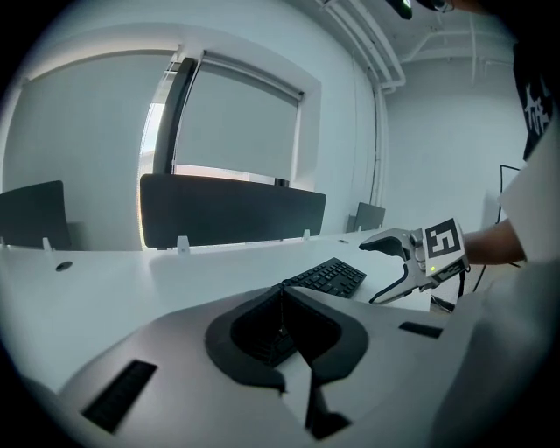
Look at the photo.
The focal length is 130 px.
Q: Not the pixel distance, the real one: how far is the surface at (158, 216) from the keyboard at (329, 276) in millimeters? Number only.
A: 521
Q: Is it the case that the keyboard at (329, 276) lies farther from the camera than the surface at (308, 179)?
A: No
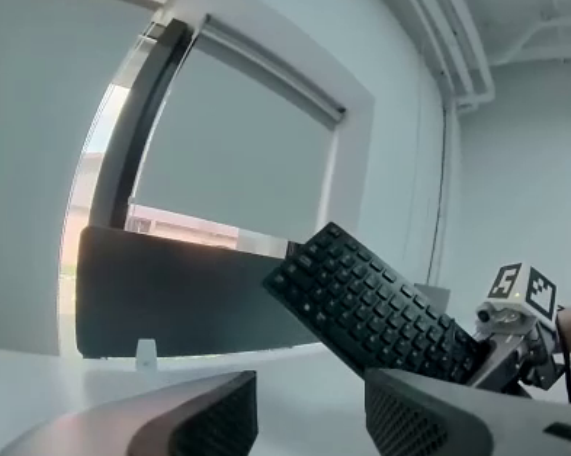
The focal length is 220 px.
Q: Not the pixel distance, the real one: how far is the surface at (336, 76) from the surface at (188, 356) in millimeters? Number only.
A: 1037
Q: Is it the case that the surface at (419, 170) lies farther from the camera than the surface at (173, 371)?
A: Yes
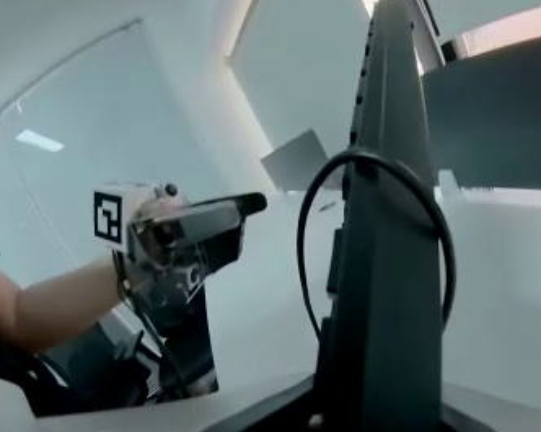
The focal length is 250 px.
Q: Not the pixel distance, the real one: how far is the surface at (188, 113) from the surface at (162, 74) in millimeters? Number only.
A: 307
Q: Is it the case that the surface at (356, 85) lies farther from the camera than the surface at (162, 74)?
A: No
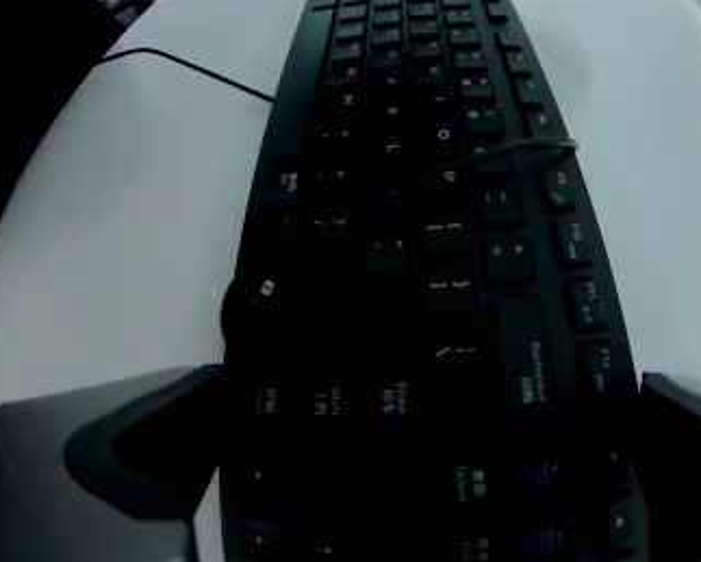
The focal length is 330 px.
Q: Not the pixel distance, the real one: how far is the black keyboard at (417, 213) from the surface at (695, 346) in millimeters? Number only.
A: 138
Q: Is it the case that the black keyboard at (417, 213) lies farther from the camera than the surface at (202, 66)?
A: No
